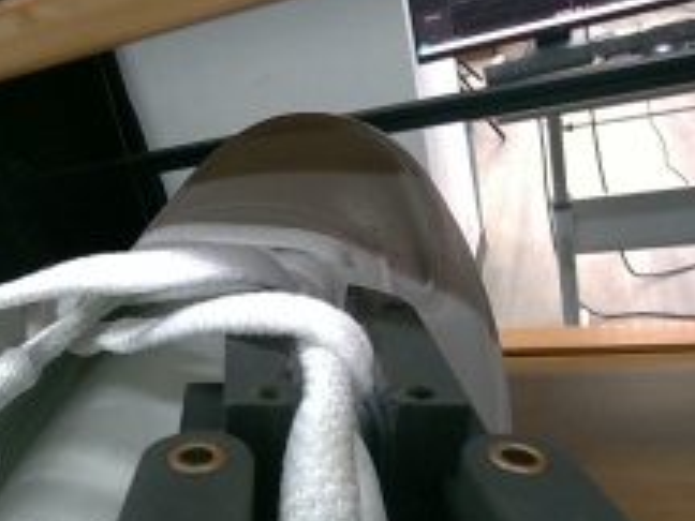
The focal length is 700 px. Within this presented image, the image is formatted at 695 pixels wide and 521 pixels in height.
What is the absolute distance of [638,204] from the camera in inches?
68.32

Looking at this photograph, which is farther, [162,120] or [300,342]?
[162,120]

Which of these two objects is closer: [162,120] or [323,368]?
[323,368]

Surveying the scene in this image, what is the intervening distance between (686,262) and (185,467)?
238.3cm

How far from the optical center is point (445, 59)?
5.518 ft

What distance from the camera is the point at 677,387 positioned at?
0.962 ft

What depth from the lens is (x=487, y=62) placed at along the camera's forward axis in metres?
1.678

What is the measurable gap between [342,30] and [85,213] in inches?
30.16

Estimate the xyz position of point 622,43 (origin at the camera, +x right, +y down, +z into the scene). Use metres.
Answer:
(0.534, -0.426, 1.485)

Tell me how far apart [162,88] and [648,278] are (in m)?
1.493

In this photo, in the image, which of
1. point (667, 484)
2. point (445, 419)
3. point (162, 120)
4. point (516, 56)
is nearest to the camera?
point (445, 419)

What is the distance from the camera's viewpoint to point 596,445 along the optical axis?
271 mm

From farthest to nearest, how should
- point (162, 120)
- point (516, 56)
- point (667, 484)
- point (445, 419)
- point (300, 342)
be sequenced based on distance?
point (162, 120)
point (516, 56)
point (667, 484)
point (300, 342)
point (445, 419)

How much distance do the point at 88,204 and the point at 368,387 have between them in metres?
1.737

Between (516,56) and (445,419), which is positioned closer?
(445,419)

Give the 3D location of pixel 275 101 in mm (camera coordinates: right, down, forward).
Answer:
(-189, -403, 1795)

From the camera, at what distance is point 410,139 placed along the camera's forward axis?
1731 millimetres

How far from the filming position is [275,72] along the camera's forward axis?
1.770 meters

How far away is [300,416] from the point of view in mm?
86

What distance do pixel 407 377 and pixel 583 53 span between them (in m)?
1.557

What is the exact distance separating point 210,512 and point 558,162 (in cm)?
175.0

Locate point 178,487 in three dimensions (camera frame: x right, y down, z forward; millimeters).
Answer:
(-17, 23, 67)

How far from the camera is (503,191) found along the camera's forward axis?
3.136 meters
